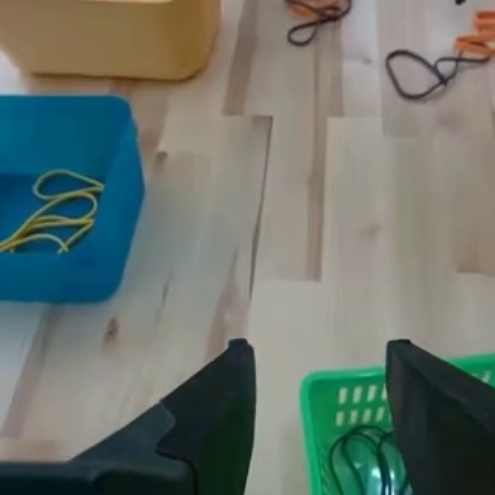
(1) If something struck the green basket at (342, 393) on its right as seen in the photo, would the green basket at (342, 393) move toward the middle or the edge of the frame? Return JSON.
Solution: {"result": "the middle"}
(2) Stitching this image onto the left end of a panorama, would the green basket at (342, 393) sit nearer the stitch line than the far edge? Return JSON.
Solution: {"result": "yes"}
